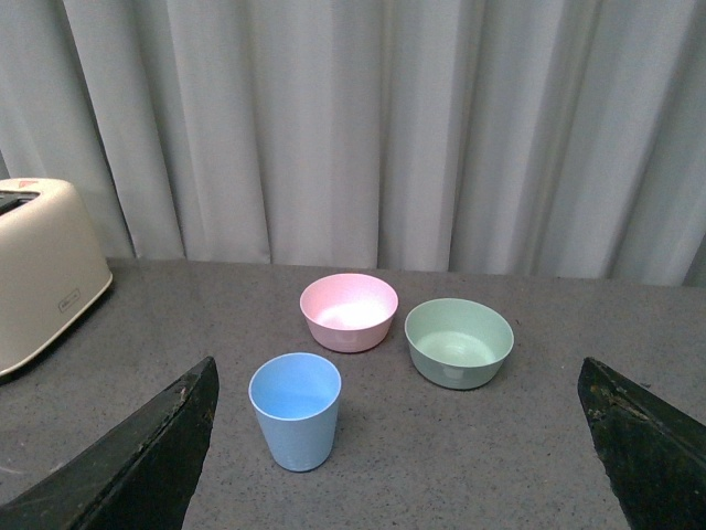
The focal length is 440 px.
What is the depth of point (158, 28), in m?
0.544
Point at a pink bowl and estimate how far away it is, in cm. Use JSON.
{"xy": [349, 308], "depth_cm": 58.6}
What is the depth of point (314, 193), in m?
0.638
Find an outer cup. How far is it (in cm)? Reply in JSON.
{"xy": [295, 389], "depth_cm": 41.0}
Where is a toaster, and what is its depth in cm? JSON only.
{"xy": [55, 273], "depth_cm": 52.0}
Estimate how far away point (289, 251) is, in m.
0.701
